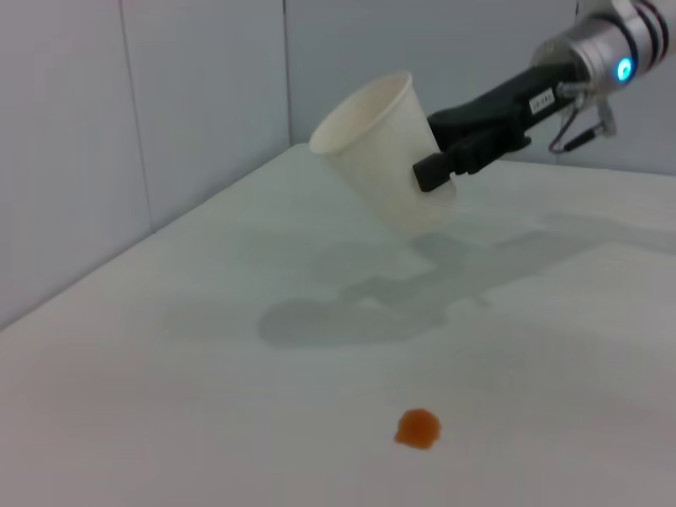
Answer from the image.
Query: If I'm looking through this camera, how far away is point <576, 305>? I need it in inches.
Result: The camera is 20.9 in from point <576, 305>.
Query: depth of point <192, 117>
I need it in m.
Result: Its depth is about 0.708 m.
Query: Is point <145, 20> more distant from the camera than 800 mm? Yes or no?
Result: no
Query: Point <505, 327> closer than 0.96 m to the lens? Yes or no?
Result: yes
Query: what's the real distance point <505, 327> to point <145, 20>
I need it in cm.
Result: approx 42.8 cm
